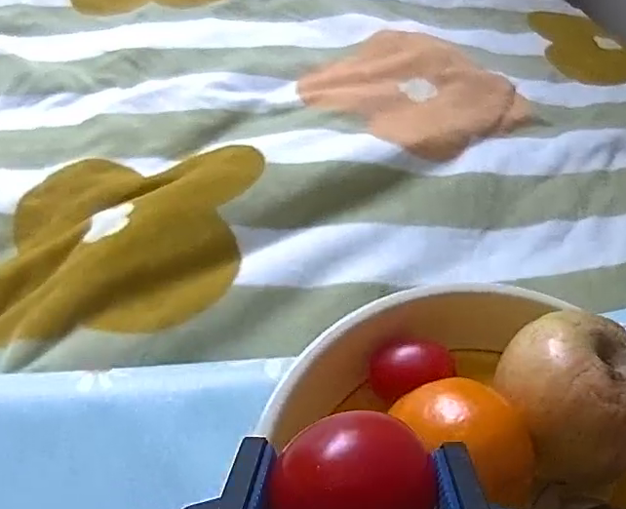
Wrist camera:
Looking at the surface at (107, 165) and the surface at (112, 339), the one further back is the surface at (107, 165).
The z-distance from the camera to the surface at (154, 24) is 76.2cm.
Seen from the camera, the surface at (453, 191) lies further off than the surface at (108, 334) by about 15.7cm.
